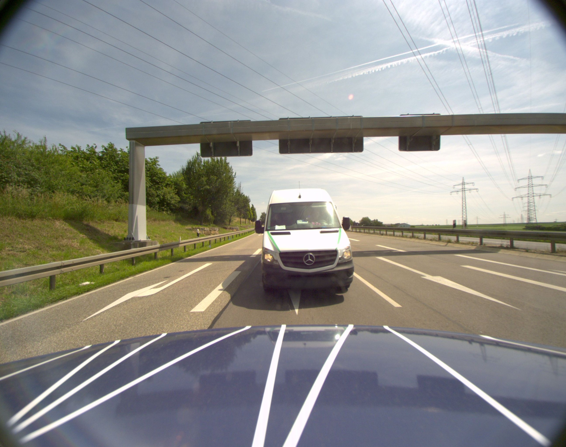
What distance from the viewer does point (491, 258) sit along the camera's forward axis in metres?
8.00

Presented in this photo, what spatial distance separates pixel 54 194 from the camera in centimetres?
1000

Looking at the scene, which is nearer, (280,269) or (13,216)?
(280,269)

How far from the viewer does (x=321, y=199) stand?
17.4 ft

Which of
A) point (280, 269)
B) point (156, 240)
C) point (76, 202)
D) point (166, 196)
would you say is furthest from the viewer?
point (166, 196)

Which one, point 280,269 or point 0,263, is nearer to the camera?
point 280,269

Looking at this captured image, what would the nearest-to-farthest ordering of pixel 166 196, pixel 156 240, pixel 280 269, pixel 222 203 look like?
pixel 280 269, pixel 156 240, pixel 166 196, pixel 222 203

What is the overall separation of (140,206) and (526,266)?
16.3 metres

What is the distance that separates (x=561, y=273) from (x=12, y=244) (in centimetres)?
1687

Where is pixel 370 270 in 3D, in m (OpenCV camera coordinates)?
(2.91, 1.50, 6.71)

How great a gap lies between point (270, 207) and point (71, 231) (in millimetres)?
10070

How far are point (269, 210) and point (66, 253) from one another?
27.0 ft

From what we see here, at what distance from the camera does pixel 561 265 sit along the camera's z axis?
20.9ft

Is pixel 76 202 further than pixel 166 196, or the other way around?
pixel 166 196

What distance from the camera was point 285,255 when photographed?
3.75 metres

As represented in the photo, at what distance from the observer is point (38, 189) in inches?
366

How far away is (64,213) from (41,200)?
3.86 ft

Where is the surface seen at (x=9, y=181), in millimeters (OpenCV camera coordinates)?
(-11412, -1849, 8275)

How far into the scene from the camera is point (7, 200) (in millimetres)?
7654

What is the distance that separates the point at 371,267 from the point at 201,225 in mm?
19389

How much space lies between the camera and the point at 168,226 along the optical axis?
1663 cm

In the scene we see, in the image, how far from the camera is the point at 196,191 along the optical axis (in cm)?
2225

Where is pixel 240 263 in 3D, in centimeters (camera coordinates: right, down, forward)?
(-187, 165, 856)
